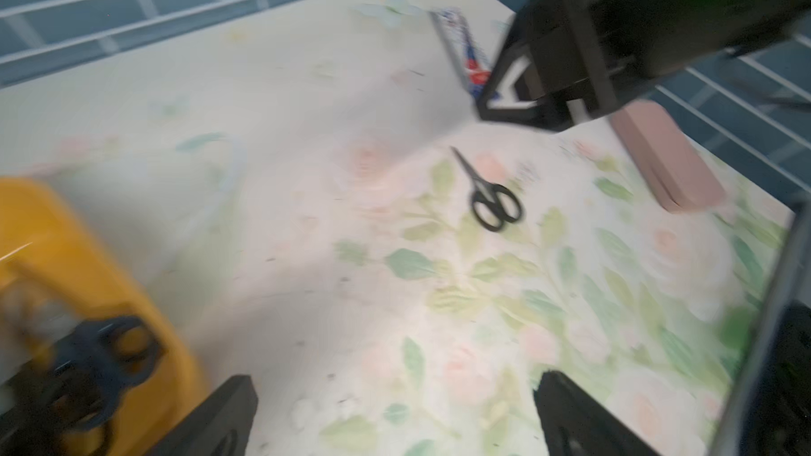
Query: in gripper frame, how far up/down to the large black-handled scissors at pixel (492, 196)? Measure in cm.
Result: down 6.3 centimeters
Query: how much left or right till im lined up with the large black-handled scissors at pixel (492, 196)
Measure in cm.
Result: right 11.0 centimeters
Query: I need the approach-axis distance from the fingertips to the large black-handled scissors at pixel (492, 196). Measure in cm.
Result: 24.8 centimeters
